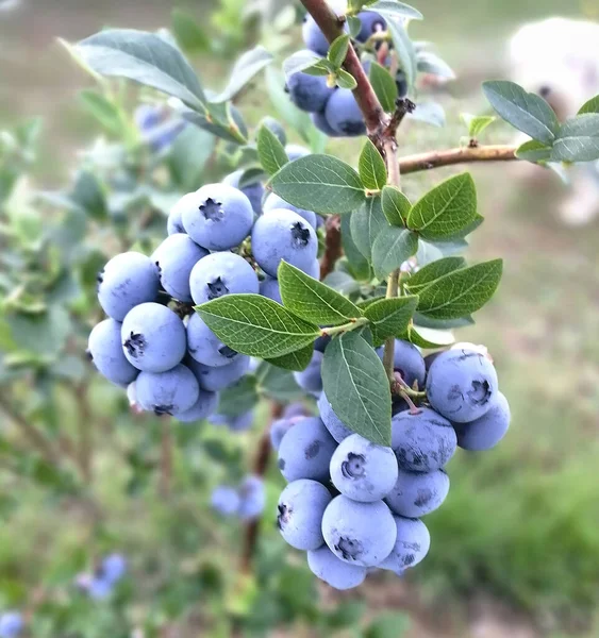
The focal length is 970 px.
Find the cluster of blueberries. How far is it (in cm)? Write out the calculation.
Position in the image: (184, 280)
Edges: (129, 397), (299, 148)
Apparent size = sqrt((299 - 129)**2 + (397 - 148)**2) = 301 px
Physical size ~ 6.9 cm
Distance = focal length * physical size / apparent size = 970 * 6.9 / 301 = 22.2 cm
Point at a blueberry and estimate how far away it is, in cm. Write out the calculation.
Position in the image: (462, 385)
Edges: (459, 350), (465, 422)
Apparent size = sqrt((465 - 459)**2 + (422 - 350)**2) = 72 px
Physical size ~ 1.6 cm
Distance = focal length * physical size / apparent size = 970 * 1.6 / 72 = 21.6 cm
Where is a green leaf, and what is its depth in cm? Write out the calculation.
Position in the image: (143, 63)
Edges: (84, 39), (201, 87)
Apparent size = sqrt((201 - 84)**2 + (87 - 39)**2) = 126 px
Physical size ~ 3.3 cm
Distance = focal length * physical size / apparent size = 970 * 3.3 / 126 = 25.4 cm
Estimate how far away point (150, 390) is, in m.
0.227
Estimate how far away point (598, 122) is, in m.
0.228
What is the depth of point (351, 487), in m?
0.208
